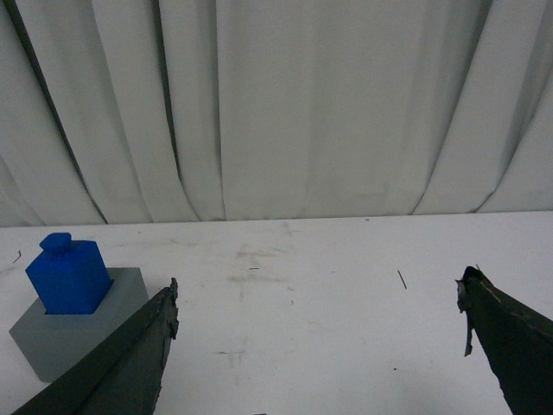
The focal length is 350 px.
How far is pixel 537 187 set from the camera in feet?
1.926

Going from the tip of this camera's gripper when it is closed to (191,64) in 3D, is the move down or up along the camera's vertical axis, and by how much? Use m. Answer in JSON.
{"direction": "up", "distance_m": 0.210}

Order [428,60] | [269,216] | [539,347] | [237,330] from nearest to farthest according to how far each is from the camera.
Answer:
[539,347]
[237,330]
[428,60]
[269,216]

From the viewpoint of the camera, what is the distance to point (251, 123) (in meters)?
0.490

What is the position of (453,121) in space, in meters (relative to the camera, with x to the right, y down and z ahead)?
(0.256, -0.131, 0.496)

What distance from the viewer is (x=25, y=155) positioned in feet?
1.673

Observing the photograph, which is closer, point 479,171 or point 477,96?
point 477,96

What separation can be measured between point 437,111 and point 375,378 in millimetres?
375

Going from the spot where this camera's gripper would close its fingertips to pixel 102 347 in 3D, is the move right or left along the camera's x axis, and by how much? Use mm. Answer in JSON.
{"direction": "left", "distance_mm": 46}

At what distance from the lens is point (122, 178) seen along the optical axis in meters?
0.550

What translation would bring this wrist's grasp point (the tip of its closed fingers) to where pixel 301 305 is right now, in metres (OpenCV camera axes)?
(0.024, 0.098, 0.342)

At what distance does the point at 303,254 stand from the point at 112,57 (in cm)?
37.4

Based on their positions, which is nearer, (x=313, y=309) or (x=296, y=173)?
(x=313, y=309)

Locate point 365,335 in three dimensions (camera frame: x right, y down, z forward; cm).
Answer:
(10.3, 14.5, 39.9)

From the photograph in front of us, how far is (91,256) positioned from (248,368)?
0.197m

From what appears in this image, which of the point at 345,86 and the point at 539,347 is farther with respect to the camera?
the point at 345,86

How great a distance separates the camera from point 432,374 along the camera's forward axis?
0.355 m

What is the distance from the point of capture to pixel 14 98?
46.0 centimetres

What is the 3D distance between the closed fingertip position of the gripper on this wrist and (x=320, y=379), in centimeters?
29.6

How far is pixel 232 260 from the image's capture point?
0.524 metres

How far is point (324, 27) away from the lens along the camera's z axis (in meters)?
0.426

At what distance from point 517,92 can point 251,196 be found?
41.9 centimetres

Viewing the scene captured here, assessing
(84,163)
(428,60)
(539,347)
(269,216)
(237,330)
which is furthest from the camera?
(269,216)

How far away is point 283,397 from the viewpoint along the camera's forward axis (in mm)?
337

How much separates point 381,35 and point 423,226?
12.69 inches

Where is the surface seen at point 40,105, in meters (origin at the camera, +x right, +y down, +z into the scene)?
(-0.328, -0.146, 0.472)

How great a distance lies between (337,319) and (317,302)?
37 mm
